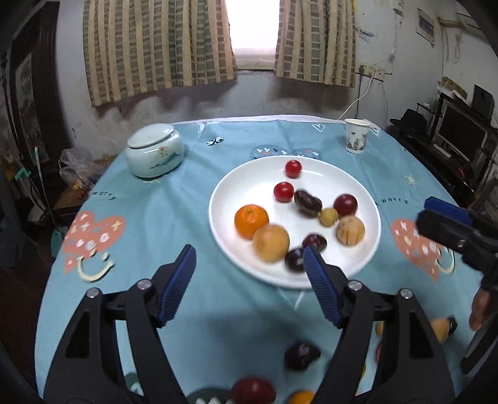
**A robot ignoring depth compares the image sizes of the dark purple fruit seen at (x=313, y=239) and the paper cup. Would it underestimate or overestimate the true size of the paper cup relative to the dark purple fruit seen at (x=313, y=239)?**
underestimate

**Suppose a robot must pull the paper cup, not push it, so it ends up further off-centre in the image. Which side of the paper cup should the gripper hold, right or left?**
right

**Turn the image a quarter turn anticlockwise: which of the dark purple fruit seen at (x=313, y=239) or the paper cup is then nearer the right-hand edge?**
the dark purple fruit

